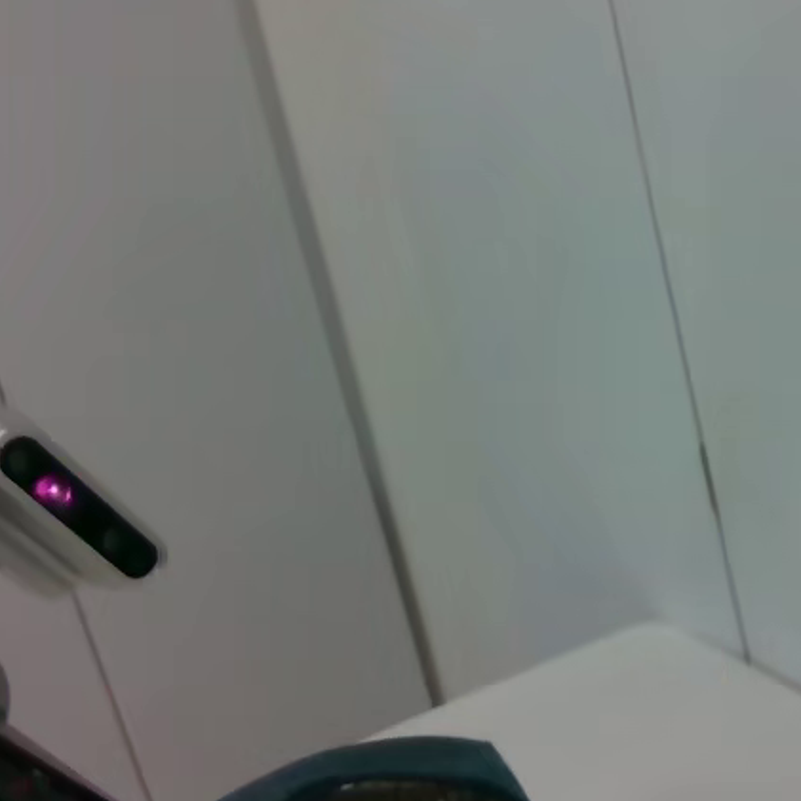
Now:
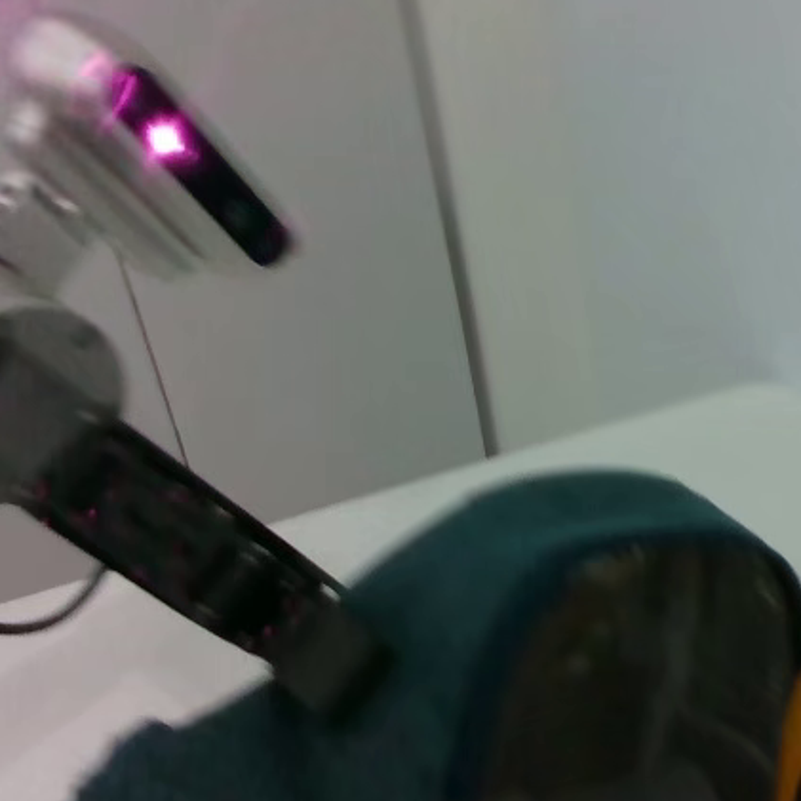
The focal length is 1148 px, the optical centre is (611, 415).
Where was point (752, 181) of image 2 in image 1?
[609, 445]
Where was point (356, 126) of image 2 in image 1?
[284, 421]
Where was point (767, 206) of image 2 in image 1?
[624, 465]
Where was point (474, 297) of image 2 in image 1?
[405, 566]
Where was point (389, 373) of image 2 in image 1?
[328, 648]
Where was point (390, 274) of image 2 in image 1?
[324, 553]
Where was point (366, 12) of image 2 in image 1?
[287, 321]
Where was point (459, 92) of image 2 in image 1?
[373, 383]
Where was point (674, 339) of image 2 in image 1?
[573, 588]
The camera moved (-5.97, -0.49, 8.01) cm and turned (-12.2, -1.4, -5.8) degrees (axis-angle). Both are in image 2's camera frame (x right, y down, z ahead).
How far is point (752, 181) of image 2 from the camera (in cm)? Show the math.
Match in image 1: (609, 445)
Lens distortion: small
Without the rotation = (609, 445) rotated by (12.2, 1.4, 5.8) degrees = (647, 199)
Disparity in x = 647 - 752 = -105 px
Pixels from centre = 647 - 611 = 36 px
Depth = (focal length * move right - pixels from centre * move ahead) / disparity = (1148 * (-5.97) - 36 * 8.01) / (-105) = (-6853.56 - 288.36) / (-105) = -7141.92 / (-105) = 68.0 cm
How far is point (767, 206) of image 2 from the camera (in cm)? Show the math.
Match in image 1: (624, 465)
Lens distortion: small
Without the rotation = (624, 465) rotated by (12.2, 1.4, 5.8) degrees = (660, 222)
Disparity in x = 660 - 767 = -107 px
Pixels from centre = 660 - 611 = 49 px
Depth = (focal length * move right - pixels from centre * move ahead) / disparity = (1148 * (-5.97) - 49 * 8.01) / (-107) = (-6853.56 - 392.49) / (-107) = -7246.05 / (-107) = 67.7 cm
